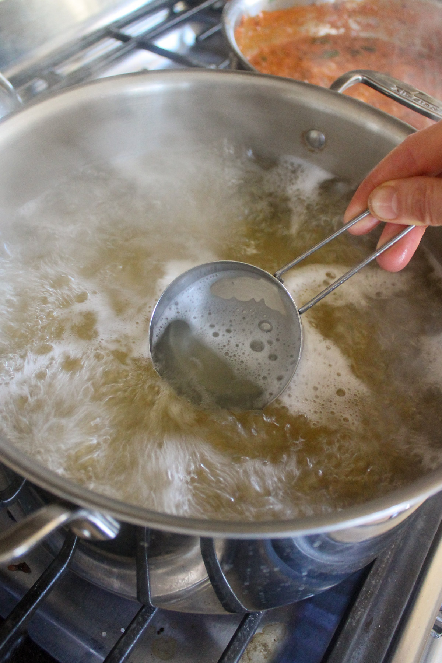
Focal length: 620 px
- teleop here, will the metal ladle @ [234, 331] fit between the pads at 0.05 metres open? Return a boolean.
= false
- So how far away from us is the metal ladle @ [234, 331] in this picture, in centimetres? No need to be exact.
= 29
